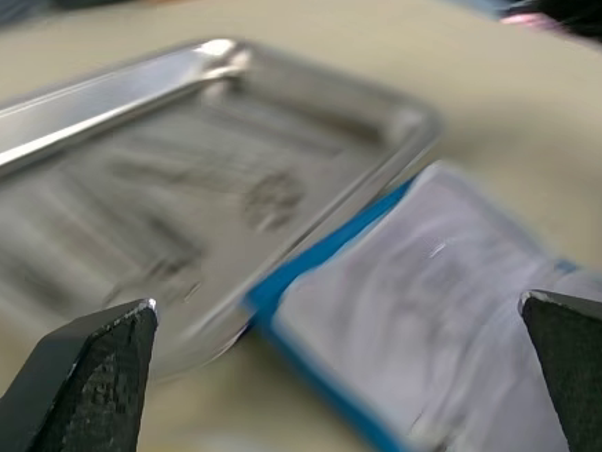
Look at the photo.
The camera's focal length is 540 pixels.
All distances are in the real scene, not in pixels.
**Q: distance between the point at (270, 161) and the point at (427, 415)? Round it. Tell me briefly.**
Approximately 8 inches.

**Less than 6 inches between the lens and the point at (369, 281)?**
no

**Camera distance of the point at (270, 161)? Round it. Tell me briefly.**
Maybe 14 inches.

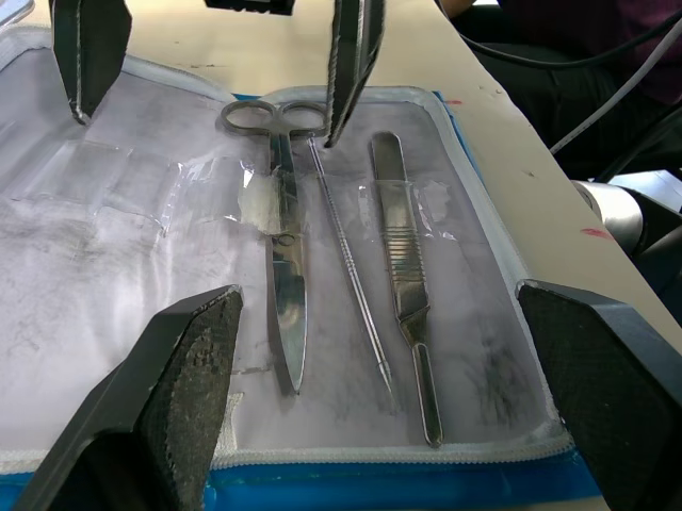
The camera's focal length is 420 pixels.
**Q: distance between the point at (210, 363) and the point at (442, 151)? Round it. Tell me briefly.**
Approximately 5 inches.

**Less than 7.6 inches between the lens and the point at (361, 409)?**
yes

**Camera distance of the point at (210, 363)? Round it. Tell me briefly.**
Maybe 3 inches.

